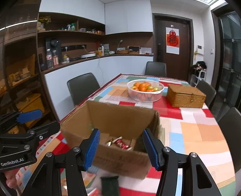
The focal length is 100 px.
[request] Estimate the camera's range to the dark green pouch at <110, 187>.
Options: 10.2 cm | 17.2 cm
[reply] 17.2 cm
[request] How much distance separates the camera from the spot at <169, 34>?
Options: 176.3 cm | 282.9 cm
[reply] 176.3 cm
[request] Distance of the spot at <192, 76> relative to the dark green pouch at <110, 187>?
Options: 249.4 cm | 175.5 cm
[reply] 249.4 cm
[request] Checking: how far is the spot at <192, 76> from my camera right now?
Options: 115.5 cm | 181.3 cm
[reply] 181.3 cm
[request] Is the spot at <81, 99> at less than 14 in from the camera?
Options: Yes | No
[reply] No
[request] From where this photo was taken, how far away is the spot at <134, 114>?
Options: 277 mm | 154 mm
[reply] 277 mm
